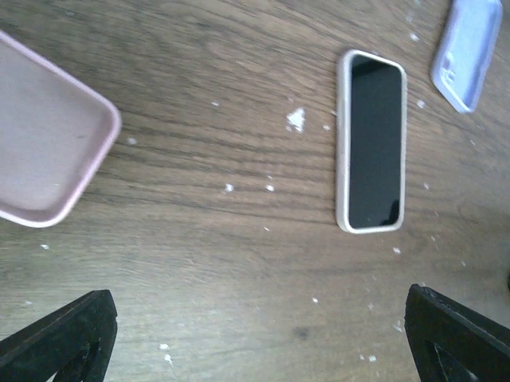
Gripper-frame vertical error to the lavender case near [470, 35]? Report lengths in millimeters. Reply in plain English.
Move 88 millimetres up.
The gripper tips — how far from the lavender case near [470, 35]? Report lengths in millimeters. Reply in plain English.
I estimate 415 millimetres.
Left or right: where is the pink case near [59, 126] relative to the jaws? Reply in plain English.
Easy: left.
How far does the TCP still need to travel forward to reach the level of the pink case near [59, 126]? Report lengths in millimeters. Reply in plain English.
91 millimetres along the approach axis.
